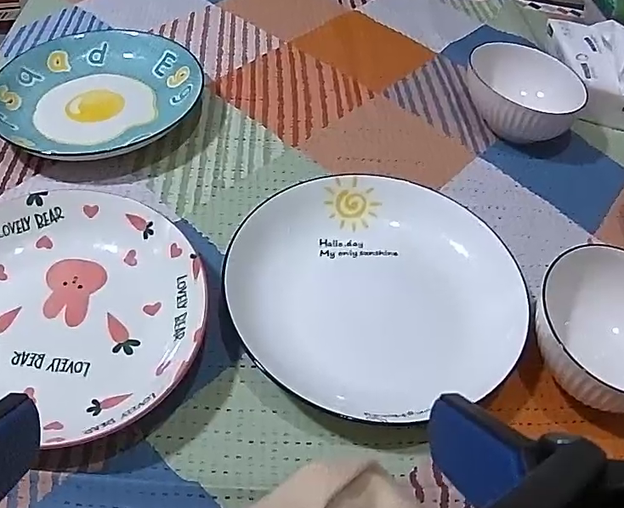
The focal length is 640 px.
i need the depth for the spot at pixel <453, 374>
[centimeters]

~38.3 centimeters

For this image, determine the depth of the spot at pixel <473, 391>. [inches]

~14.2 inches

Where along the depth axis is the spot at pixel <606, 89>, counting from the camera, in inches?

~22.5 inches

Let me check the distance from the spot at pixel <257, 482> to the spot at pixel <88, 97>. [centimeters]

~37.8 centimeters

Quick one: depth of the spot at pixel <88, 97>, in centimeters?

~53.6 centimeters

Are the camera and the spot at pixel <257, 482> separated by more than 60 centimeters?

No

